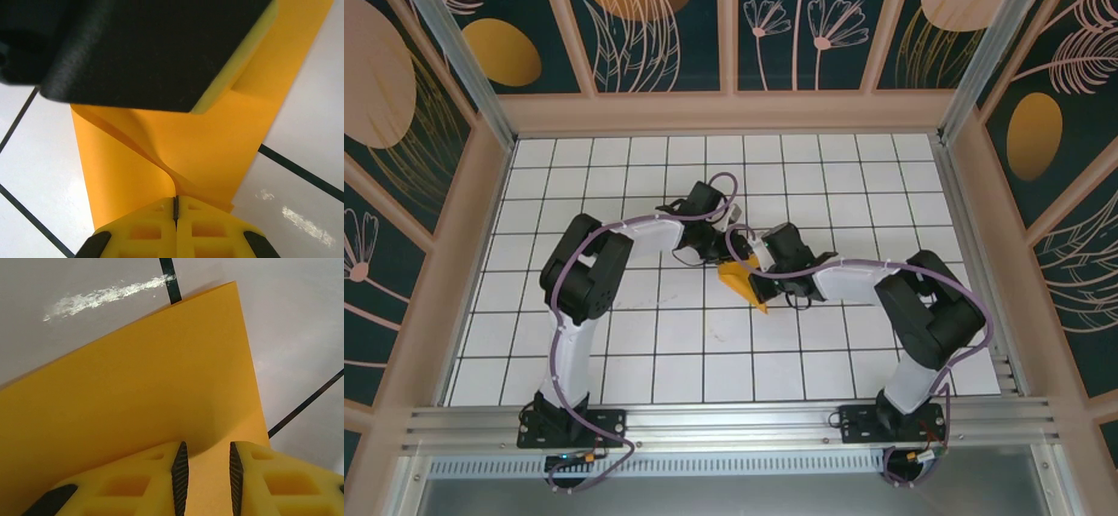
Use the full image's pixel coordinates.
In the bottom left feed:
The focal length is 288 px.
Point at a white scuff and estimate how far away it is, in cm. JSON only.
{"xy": [103, 297], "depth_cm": 7.1}
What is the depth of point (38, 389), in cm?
6.5
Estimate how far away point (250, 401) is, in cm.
11.0
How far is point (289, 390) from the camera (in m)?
0.13
